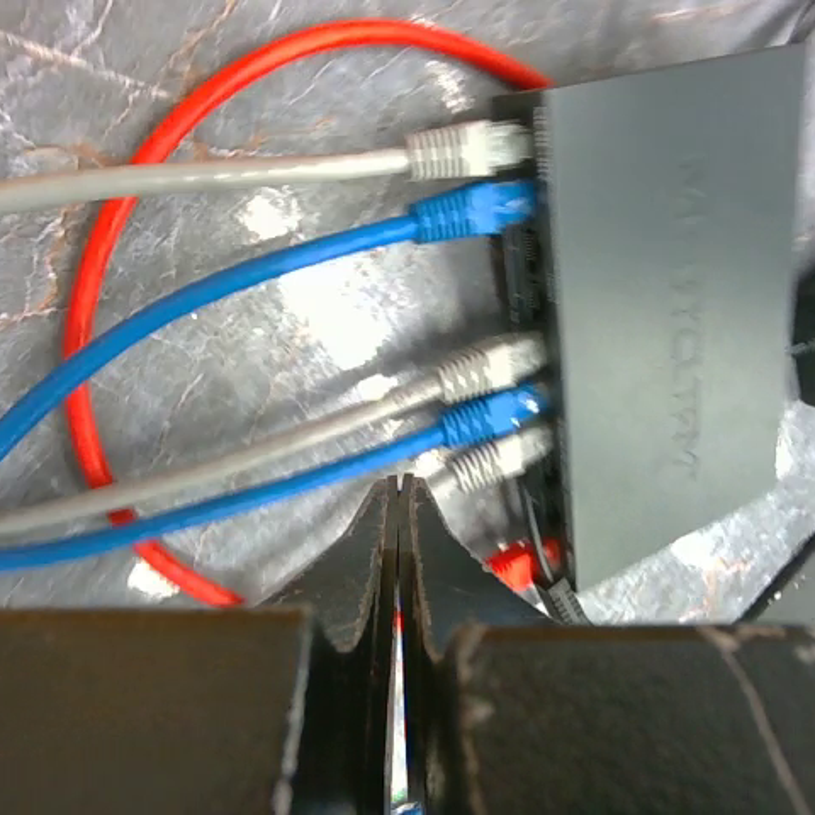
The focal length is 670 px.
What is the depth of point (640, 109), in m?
0.174
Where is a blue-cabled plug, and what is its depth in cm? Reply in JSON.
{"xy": [486, 207], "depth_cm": 16.9}
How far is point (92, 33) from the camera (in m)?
0.148
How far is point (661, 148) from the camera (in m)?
0.181
